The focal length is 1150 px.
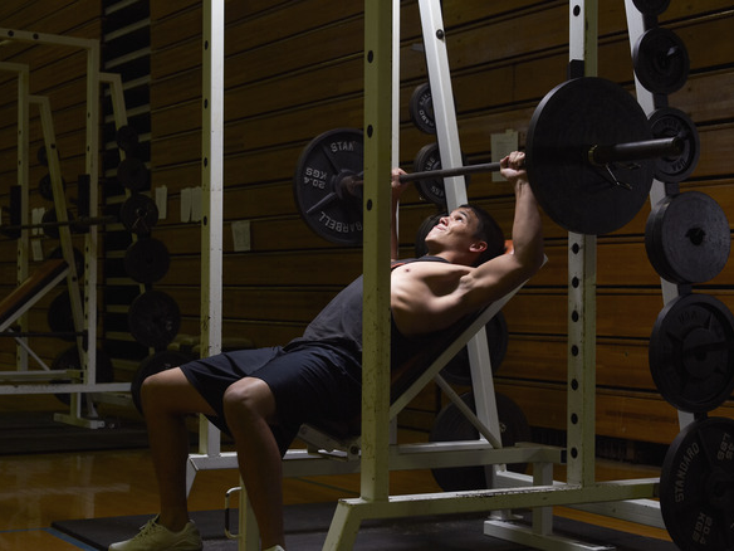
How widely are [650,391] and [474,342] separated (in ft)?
3.95

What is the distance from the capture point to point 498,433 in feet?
9.99

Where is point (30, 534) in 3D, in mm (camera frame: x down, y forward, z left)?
(670, 2964, 872)

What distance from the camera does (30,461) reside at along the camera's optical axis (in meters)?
4.31

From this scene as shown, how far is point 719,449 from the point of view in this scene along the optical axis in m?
2.68

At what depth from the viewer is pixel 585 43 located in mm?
2577

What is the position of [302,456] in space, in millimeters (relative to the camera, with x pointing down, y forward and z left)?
(466, 2957, 167)

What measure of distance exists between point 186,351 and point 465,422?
8.39ft

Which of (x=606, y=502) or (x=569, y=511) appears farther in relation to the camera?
(x=569, y=511)

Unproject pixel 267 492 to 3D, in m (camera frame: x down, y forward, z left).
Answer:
(0.45, 2.40, 0.21)

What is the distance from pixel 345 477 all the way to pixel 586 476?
1.54m

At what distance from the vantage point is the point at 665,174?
2.69 metres

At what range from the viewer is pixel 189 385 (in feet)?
8.66

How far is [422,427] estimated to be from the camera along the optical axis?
5.00 meters

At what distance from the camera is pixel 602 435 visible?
429 cm

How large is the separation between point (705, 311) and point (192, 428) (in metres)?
3.10

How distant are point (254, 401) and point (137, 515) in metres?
1.00

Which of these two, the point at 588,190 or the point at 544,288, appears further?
the point at 544,288

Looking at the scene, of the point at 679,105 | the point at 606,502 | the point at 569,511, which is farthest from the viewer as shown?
the point at 679,105

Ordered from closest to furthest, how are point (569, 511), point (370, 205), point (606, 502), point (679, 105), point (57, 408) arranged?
point (370, 205) < point (606, 502) < point (569, 511) < point (679, 105) < point (57, 408)

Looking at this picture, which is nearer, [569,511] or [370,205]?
[370,205]

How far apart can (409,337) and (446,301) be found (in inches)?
5.3

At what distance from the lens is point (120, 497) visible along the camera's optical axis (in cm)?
356
